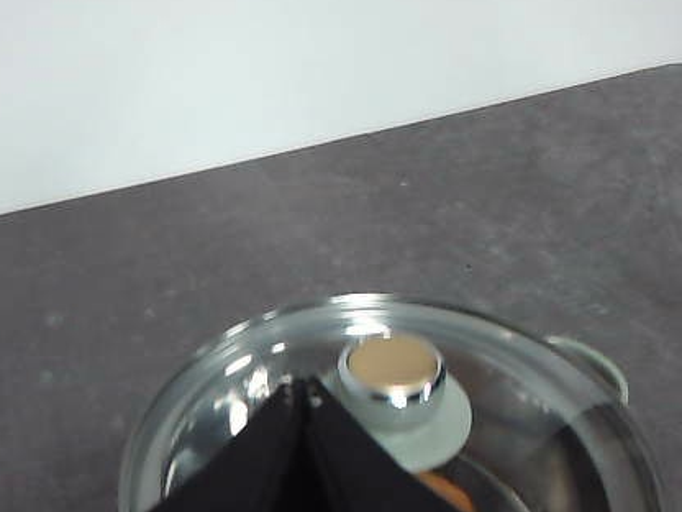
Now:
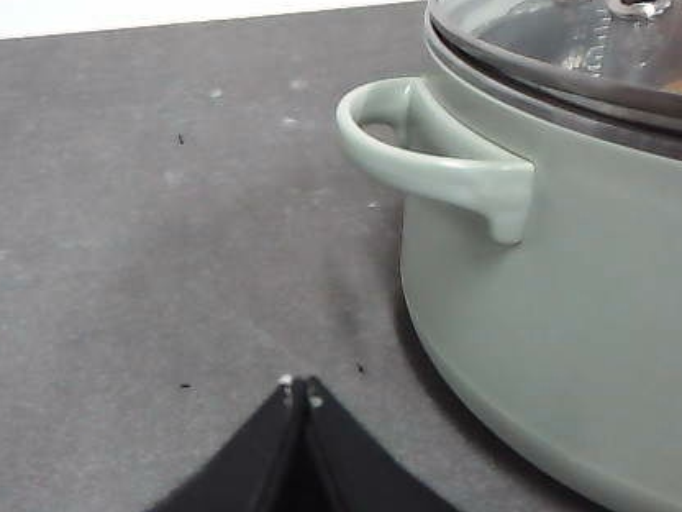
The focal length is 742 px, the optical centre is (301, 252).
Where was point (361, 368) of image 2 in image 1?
out of view
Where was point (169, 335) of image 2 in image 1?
out of view
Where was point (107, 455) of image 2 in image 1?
out of view
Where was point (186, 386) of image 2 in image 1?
out of view
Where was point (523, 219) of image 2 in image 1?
out of view
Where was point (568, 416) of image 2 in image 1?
out of view
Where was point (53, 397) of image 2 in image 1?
out of view
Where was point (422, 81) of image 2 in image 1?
out of view
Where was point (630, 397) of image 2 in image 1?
out of view
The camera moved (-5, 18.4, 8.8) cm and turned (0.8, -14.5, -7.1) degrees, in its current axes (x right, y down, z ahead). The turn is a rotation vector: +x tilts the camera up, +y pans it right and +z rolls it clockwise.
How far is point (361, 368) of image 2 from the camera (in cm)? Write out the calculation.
Match in image 1: out of view, so can't triangulate
Depth by eye ≈ 31.1 cm
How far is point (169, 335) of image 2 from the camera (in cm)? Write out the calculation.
Match in image 1: out of view, so can't triangulate
Depth by eye ≈ 33.4 cm
